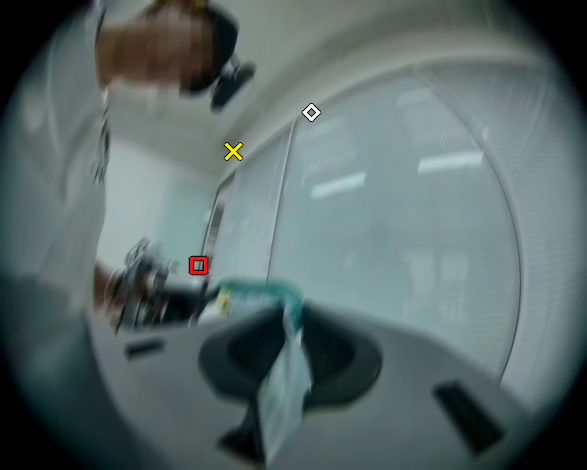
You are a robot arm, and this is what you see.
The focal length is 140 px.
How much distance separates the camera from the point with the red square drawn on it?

204 centimetres

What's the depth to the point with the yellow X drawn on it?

235 centimetres

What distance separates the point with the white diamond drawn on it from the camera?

95 centimetres

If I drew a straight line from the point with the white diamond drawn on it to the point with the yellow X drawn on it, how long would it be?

204 centimetres

